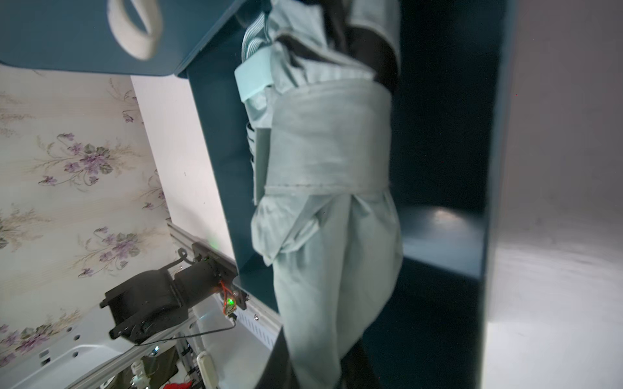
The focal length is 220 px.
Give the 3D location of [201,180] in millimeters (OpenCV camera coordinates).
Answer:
(-187, -21, 366)

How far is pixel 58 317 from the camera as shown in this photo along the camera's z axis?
1.604 ft

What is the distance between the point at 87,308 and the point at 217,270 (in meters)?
0.415

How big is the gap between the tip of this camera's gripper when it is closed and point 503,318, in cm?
10.9

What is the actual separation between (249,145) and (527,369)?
228mm

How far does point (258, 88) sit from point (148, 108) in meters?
0.478

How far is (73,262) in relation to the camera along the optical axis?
1.633 feet

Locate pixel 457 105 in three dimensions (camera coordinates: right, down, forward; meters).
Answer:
(0.070, -0.040, 0.106)

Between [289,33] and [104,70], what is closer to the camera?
[289,33]

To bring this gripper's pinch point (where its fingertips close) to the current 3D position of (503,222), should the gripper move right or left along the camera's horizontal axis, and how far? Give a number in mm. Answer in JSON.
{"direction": "right", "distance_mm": 95}

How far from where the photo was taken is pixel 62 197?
0.477 meters

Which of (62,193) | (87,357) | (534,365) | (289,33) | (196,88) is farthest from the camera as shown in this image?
(62,193)

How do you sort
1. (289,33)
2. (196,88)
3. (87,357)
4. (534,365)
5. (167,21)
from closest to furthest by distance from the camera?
(289,33) < (167,21) < (534,365) < (196,88) < (87,357)

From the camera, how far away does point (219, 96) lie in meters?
0.169

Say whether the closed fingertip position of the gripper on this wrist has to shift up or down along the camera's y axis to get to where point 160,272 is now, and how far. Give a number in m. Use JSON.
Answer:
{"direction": "down", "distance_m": 0.068}

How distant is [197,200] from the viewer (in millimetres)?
408

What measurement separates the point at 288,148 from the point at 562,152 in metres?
0.113

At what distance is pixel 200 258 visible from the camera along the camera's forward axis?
1.374 ft

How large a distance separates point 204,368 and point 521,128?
0.868 meters

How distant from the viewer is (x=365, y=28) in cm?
5.8

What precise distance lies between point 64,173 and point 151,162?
0.519ft

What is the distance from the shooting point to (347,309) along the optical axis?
0.067 meters

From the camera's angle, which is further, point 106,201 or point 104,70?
point 106,201

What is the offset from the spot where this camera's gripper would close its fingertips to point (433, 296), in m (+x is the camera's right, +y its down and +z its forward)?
(0.078, 0.012, 0.049)

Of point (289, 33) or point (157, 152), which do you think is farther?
point (157, 152)

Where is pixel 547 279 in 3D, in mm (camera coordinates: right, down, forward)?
(112, 38, 104)

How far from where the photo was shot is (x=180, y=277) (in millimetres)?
361
